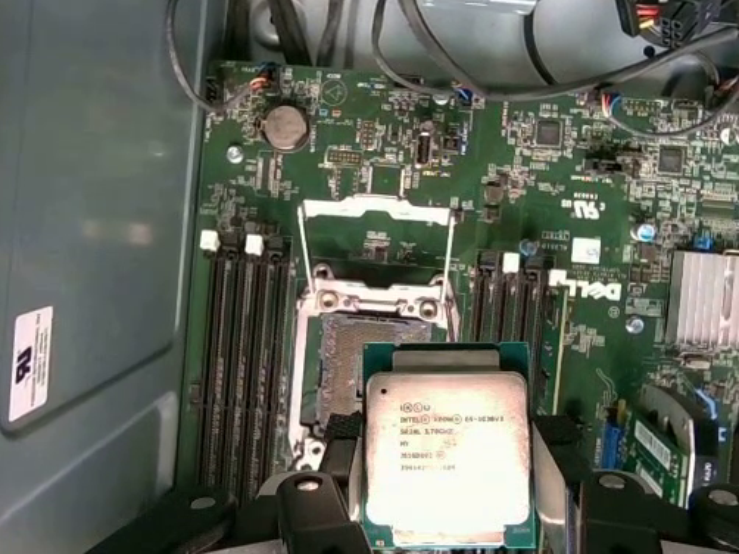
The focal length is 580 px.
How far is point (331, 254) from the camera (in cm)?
27.5
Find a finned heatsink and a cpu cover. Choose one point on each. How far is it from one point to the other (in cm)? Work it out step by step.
Finned heatsink: pixel (720, 295), depth ≈ 26.2 cm
Cpu cover: pixel (377, 208), depth ≈ 27.4 cm
Offset across the image ≈ 16.1 cm
Depth offset = 27.4 - 26.2 = 1.2 cm
Total distance = √(offset across the image² + depth offset²) = √(16.1² + 1.2²) = 16.1 cm
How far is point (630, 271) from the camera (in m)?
0.272
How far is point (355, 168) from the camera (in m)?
0.275
